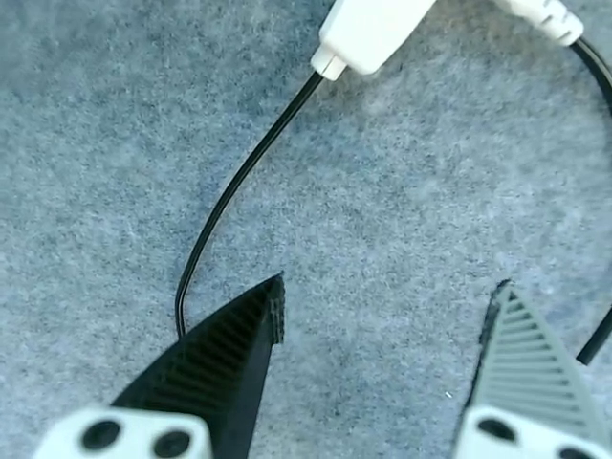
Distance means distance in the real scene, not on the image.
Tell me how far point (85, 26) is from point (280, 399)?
0.568ft

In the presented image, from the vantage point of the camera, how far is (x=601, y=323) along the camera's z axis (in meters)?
0.166

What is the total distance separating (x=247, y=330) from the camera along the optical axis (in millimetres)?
108

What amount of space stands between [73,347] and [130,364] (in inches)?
1.11

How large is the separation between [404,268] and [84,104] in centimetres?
13.6

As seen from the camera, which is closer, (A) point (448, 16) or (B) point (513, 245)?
(A) point (448, 16)

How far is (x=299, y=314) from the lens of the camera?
0.187 m

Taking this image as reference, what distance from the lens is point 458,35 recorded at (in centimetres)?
14.0

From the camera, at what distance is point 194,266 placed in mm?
180

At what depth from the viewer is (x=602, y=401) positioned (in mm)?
195

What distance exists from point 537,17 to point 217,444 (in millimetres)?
133

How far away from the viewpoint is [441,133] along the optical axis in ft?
0.500

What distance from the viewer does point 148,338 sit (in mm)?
199

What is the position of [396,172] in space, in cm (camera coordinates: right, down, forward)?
(3.4, -2.2, 15.9)

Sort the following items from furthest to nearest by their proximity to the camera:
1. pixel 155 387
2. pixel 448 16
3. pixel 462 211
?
1. pixel 462 211
2. pixel 448 16
3. pixel 155 387

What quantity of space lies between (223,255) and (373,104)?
0.084 m

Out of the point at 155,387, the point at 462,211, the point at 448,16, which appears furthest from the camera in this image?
the point at 462,211

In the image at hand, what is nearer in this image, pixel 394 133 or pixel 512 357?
pixel 512 357

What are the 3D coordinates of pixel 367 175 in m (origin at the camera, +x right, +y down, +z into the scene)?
(0.024, -0.021, 0.160)

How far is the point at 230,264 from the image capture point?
0.180 m

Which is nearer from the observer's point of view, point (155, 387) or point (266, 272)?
point (155, 387)

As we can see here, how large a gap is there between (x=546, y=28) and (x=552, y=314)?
112mm

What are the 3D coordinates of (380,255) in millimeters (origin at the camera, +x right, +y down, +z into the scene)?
(30, 10, 172)
